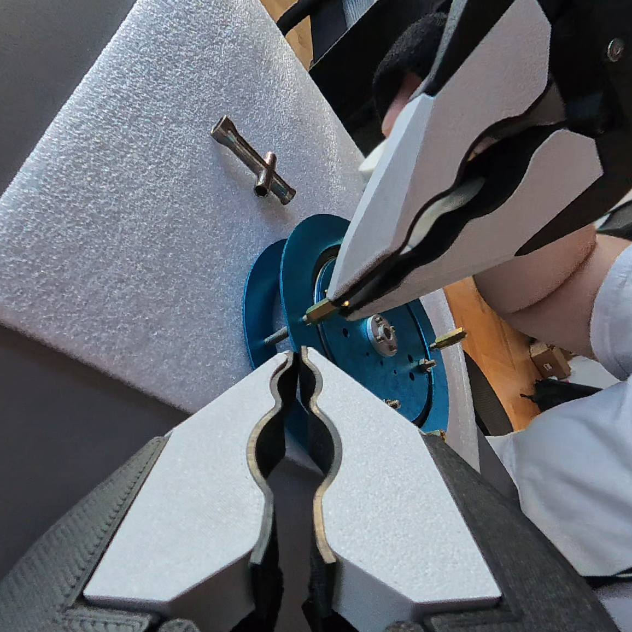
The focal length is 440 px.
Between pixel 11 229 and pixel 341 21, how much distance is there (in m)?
1.123

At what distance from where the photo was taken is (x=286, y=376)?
0.120 metres

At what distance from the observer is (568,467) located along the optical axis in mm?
342

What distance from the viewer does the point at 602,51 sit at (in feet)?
0.513

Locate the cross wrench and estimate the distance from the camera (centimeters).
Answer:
(254, 161), 21.8 centimeters

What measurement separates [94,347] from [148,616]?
0.293 feet

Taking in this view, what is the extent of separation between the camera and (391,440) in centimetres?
9.2

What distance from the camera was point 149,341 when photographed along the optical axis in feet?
0.466

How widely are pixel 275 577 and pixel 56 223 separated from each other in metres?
0.132

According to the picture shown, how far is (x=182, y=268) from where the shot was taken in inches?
6.56

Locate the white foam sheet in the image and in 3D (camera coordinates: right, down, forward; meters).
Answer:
(129, 209), at (-0.065, -0.034, 0.159)

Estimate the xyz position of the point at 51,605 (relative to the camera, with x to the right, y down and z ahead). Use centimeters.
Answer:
(-3.8, 4.2, 5.6)

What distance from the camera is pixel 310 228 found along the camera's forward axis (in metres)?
0.193

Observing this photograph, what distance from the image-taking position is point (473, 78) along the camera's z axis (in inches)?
5.80

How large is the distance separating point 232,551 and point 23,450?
0.071 m

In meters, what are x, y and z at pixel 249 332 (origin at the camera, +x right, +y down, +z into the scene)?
(-0.027, 0.009, 0.173)
